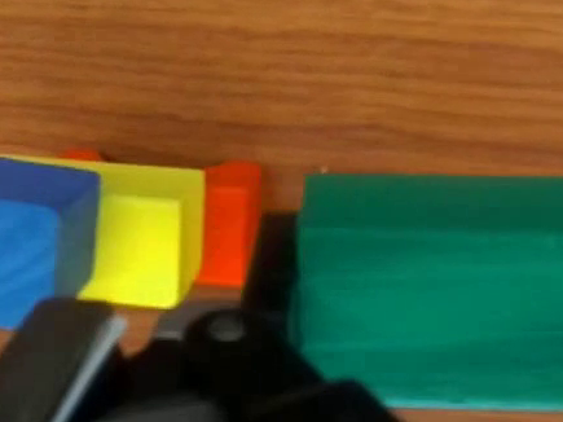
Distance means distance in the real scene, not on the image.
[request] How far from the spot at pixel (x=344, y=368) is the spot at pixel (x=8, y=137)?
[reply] Just about 19.0 cm.
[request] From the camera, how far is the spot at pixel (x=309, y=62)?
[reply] The depth is 28.8 cm.
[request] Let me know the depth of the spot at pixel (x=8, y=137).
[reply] About 30.9 cm from the camera.
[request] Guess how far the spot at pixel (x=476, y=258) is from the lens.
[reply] Looks like 14.9 cm.
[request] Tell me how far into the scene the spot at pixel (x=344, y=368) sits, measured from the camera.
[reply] 15.4 cm, roughly.
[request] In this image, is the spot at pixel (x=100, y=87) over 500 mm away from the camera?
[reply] No
